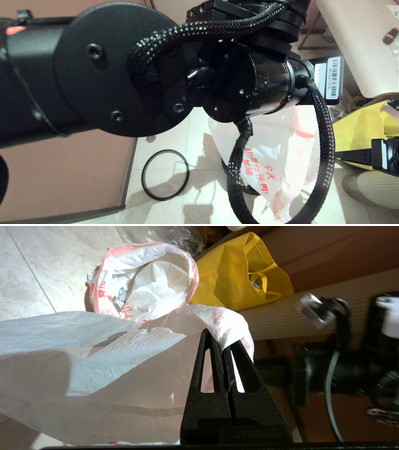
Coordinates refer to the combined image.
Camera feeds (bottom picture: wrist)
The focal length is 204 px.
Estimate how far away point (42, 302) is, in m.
0.616
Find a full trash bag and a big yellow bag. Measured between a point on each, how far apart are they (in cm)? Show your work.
Full trash bag: pixel (143, 282), depth ~ 59.3 cm
Big yellow bag: pixel (243, 272), depth ~ 60.5 cm
Gap in the image plane ~ 29.6 cm
Depth gap = 60.5 - 59.3 = 1.2 cm
Distance = sqrt(gap in the image plane**2 + depth gap**2) = sqrt(29.6**2 + 1.2**2) = 29.6 cm
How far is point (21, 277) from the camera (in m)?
0.591
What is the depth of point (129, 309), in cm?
60.0
